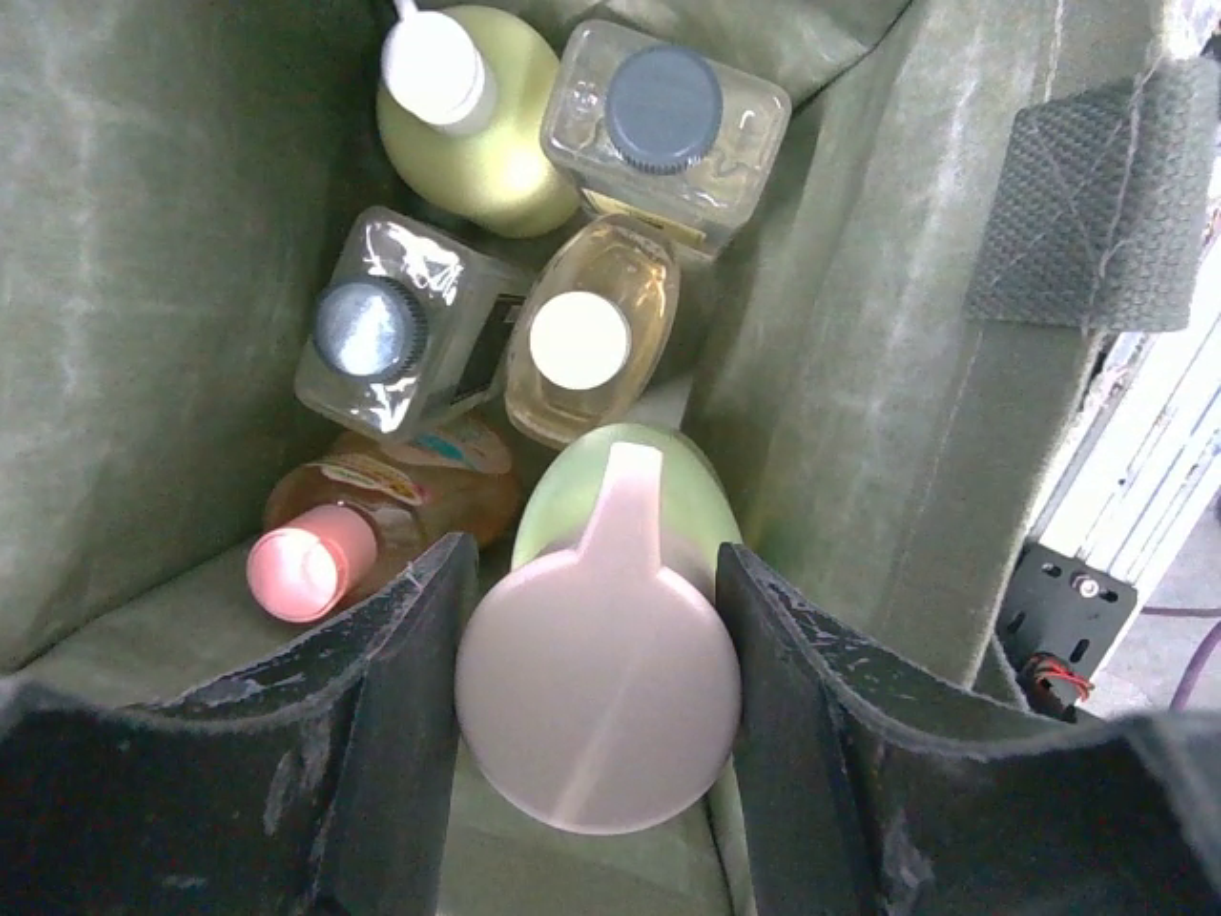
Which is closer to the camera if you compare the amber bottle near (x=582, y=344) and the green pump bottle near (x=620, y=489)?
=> The green pump bottle.
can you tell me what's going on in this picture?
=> a gripper with dark fingers is holding a pale pink pump top over several bottles in a green fabric-lined bin.
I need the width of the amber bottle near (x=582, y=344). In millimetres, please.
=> Roughly 52 mm.
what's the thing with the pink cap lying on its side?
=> it's a see-through bottle with brownish-orange contents and a colourful label.
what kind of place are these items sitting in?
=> a green fabric-lined container
